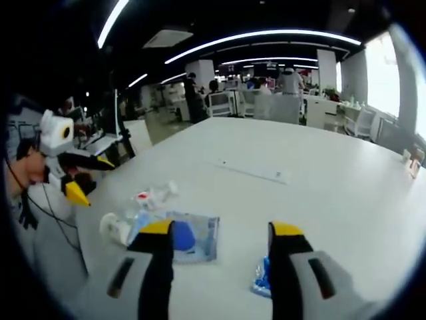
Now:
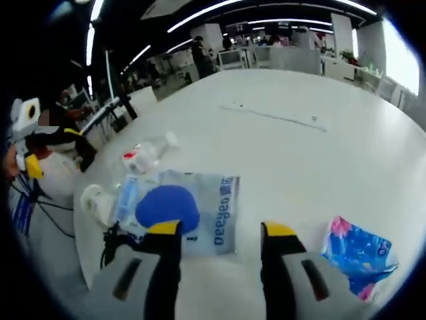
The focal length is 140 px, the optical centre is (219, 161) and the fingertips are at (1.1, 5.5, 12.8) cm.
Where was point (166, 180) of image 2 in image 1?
[171, 217]
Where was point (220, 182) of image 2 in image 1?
[208, 220]
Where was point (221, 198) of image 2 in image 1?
[209, 230]
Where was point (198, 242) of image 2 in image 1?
[194, 255]
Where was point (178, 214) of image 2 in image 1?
[180, 238]
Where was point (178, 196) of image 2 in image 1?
[180, 227]
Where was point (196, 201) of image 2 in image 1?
[192, 231]
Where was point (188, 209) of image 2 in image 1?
[187, 236]
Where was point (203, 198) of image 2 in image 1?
[197, 229]
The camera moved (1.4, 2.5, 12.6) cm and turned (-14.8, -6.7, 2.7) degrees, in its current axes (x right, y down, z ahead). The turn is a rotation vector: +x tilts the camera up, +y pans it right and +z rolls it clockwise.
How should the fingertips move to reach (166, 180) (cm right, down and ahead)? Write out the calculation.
Match in image 1: (171, 217)
Lens distortion: too large to triangulate
Depth ~ 22.0 cm
Right of the camera ~ -8.7 cm
Down from the camera ~ 3.1 cm
From the fingertips = (right, down, depth) - fingertips = (-8.7, 3.1, 22.0) - (1.1, 5.5, 12.8) = (-9.8, -2.4, 9.2) cm
Between the fingers? no
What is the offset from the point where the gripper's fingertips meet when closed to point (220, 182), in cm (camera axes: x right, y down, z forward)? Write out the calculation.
Match in image 1: (208, 220)
Lens distortion: small
Without the rotation = (208, 220) rotated by (14.8, 6.7, -2.7) degrees = (226, 181)
Parallax in x = 226 - 220 = 6 px, too small to triangulate
Depth ~ 18.8 cm
Right of the camera = (x - centre x) * depth / focal length = (220 - 219) * 18.8 / 140 = 0.1 cm
Down from the camera = (y - centre y) * depth / focal length = (182 - 161) * 18.8 / 140 = 2.8 cm
From the fingertips = (right, down, depth) - fingertips = (0.1, 2.8, 18.8) - (1.1, 5.5, 12.8) = (-1.0, -2.7, 6.0) cm
Between the fingers? no
